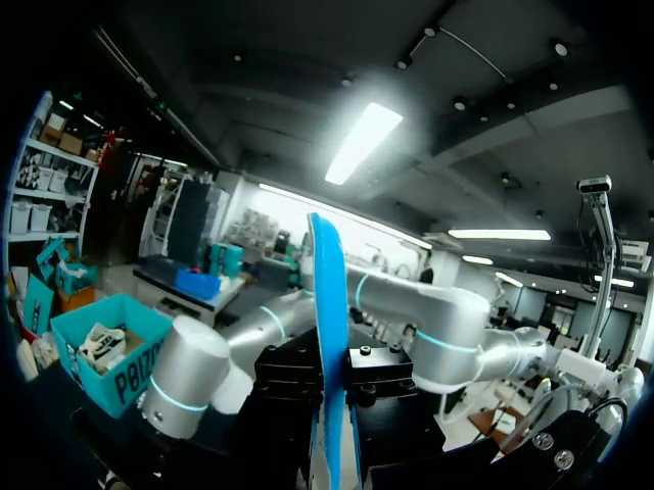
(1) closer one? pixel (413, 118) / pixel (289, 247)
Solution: pixel (413, 118)
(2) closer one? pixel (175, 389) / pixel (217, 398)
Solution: pixel (175, 389)
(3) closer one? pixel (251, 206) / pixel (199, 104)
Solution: pixel (199, 104)
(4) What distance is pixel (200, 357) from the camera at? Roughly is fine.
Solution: 0.2 metres
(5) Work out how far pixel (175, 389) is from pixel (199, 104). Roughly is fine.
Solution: 4.5 metres
